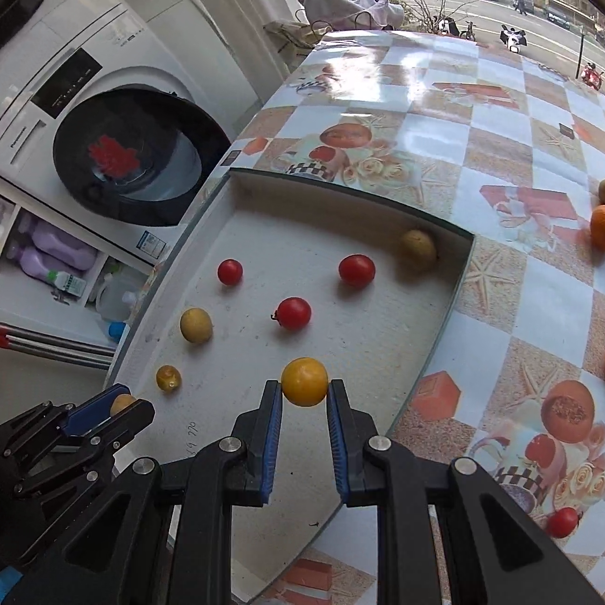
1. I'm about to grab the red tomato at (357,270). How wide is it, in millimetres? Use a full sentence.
To fit around the red tomato at (357,270), the fingers should spread 23 millimetres.
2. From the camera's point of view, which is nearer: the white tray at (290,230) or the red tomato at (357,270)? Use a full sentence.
Comparing the white tray at (290,230) and the red tomato at (357,270), the smaller distance from the camera belongs to the red tomato.
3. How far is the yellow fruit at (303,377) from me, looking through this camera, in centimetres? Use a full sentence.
In camera coordinates, the yellow fruit at (303,377) has a depth of 11.6 centimetres.
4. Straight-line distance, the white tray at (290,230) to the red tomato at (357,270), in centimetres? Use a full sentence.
In the real scene, the white tray at (290,230) and the red tomato at (357,270) are separated by 7.7 centimetres, point to point.
